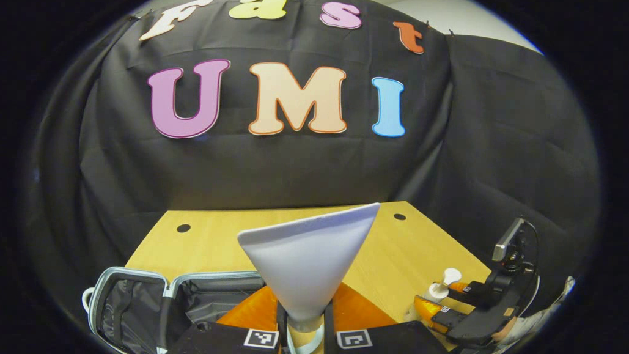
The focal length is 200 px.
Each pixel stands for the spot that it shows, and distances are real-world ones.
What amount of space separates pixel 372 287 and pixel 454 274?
219mm

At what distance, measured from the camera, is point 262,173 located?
0.679 metres

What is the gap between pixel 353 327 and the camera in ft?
0.213

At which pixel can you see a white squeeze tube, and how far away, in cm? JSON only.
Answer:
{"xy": [310, 260], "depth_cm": 7.5}

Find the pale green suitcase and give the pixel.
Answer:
(127,309)

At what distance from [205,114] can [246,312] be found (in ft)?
2.162

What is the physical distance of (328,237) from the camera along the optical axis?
0.077 metres

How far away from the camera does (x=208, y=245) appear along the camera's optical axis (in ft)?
1.611

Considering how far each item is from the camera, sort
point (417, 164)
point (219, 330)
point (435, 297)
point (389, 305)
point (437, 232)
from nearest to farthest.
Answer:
point (219, 330) → point (435, 297) → point (389, 305) → point (437, 232) → point (417, 164)

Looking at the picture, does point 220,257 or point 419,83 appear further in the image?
point 419,83

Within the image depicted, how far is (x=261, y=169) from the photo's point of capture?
673mm

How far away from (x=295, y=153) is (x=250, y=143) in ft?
0.536

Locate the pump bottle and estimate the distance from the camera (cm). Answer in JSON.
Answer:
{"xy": [442, 283], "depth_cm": 23.2}

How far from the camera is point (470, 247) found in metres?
0.686

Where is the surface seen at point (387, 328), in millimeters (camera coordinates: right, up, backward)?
(34, -75, -57)

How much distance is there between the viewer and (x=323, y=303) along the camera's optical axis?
0.082 metres

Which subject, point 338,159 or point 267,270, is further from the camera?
point 338,159

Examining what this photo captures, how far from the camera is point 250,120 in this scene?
23.90 inches

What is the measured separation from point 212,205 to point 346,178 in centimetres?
54.0

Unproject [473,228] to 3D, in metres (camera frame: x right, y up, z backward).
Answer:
(0.787, -0.261, -0.692)
